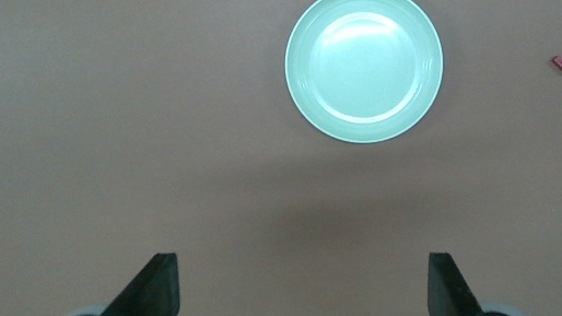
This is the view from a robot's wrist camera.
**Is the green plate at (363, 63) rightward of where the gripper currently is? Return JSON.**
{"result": true}

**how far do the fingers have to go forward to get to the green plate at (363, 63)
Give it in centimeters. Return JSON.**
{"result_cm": 39}

